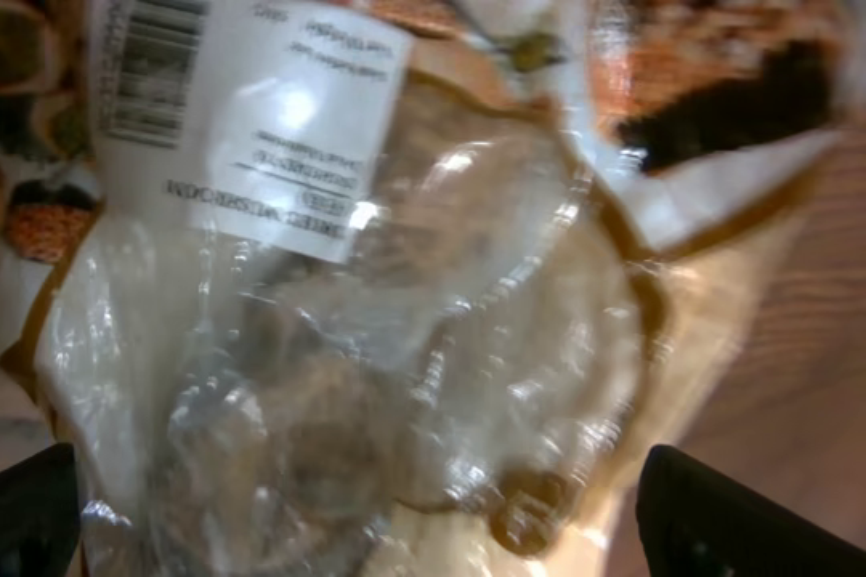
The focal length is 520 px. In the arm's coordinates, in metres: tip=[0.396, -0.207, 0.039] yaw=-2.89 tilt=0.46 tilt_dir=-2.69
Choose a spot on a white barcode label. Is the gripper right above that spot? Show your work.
White barcode label: at (151, 95)
Where the gripper would land: (279, 370)
Error right in the image ≈ -0.023 m
Error up in the image ≈ 0.065 m
Image right, in the arm's axes = (cos(yaw), sin(yaw)) = (cos(-2.89), sin(-2.89)) = (-0.969, -0.249)
Image up, in the arm's axes = (-sin(yaw), cos(yaw)) = (0.249, -0.969)
Move = error right * image right + error up * image up = -0.023 * (-0.969, -0.249) + 0.065 * (0.249, -0.969) = (0.038, -0.057) m
Goal = tip + move = (0.396, -0.207) + (0.038, -0.057) = (0.434, -0.264) m
Distance to move = sqrt(0.038^2 + (-0.057)^2) = 0.069 m
Lined up (within 0.02 m)? 0.069 >= 0.02, so no
